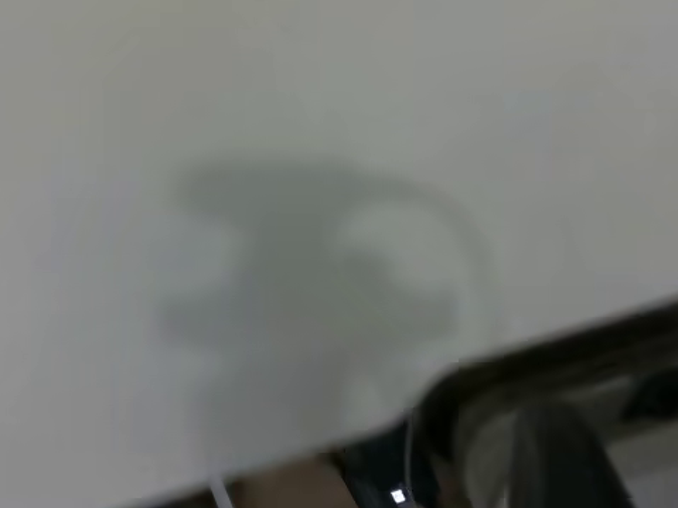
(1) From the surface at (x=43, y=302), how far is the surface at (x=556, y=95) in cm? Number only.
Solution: 32.4
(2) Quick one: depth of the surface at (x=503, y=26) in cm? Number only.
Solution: 50.5
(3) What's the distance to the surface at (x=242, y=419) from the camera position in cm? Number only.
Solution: 52.2
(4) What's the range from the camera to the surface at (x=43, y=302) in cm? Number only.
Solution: 50.9
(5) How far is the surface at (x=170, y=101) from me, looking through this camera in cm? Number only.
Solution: 50.1
